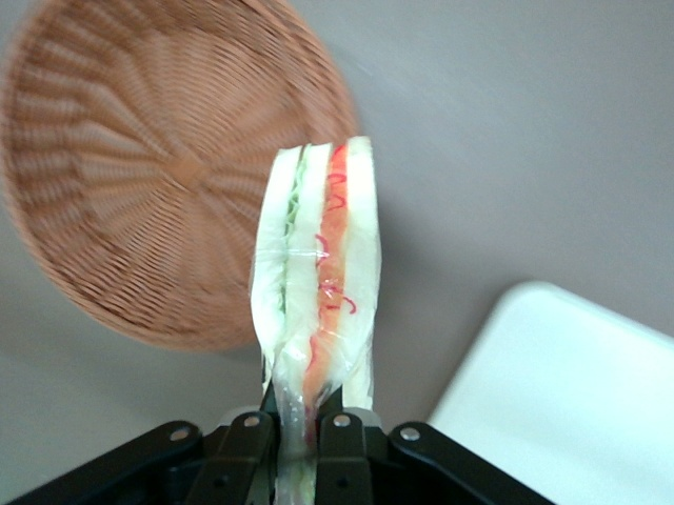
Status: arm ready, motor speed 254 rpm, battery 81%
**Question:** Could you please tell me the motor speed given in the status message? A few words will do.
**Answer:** 254 rpm

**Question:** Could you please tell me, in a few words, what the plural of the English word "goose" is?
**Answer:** The plural is "geese"

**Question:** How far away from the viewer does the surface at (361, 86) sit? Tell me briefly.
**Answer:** Approximately 32.7 cm.

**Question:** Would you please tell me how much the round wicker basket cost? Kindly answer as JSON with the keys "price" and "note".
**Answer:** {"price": null, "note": "I can't tell the basket's price from a photo."}

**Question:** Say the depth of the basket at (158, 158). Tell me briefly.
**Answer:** Estimated at 34.8 cm.

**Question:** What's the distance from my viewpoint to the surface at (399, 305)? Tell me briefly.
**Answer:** 36.8 cm or so.

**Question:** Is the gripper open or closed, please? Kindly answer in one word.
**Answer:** Closed

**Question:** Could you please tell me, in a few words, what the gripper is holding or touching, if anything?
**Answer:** A wrapped sandwich

